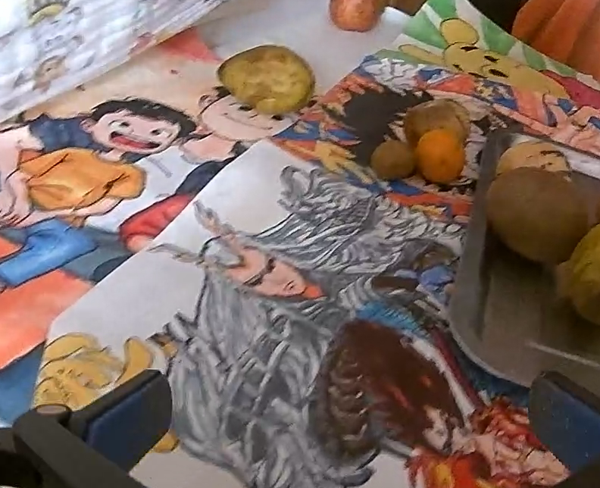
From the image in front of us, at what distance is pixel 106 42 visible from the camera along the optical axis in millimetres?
348

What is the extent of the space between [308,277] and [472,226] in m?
0.110

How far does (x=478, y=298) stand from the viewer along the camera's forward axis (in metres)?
0.270

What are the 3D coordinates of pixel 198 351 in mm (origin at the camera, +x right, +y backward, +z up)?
(-41, -219, -42)

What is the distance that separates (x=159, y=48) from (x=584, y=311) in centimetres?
37.7

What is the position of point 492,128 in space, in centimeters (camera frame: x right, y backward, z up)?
(17.2, -48.0, 10.5)

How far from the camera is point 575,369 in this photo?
0.252 metres

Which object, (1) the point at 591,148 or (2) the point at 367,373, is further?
(1) the point at 591,148

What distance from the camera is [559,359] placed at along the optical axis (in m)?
0.257

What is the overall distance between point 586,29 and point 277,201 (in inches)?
30.62

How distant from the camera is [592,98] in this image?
2.078 feet

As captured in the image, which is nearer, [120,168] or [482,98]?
[120,168]

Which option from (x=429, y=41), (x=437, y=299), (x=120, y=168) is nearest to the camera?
(x=437, y=299)

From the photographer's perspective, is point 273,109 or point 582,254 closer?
point 582,254

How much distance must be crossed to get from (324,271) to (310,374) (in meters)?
0.074

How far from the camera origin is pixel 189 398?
19.7 cm

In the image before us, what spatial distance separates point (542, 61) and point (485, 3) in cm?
24.7

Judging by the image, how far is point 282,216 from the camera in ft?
1.004

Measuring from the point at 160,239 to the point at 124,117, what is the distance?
14.2cm

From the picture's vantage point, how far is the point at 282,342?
23.4 cm

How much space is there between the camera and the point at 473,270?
0.285 meters

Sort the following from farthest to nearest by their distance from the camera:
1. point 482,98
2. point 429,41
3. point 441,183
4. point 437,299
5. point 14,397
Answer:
point 429,41, point 482,98, point 441,183, point 437,299, point 14,397

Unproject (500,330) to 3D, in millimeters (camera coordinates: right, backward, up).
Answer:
(100, -267, -44)
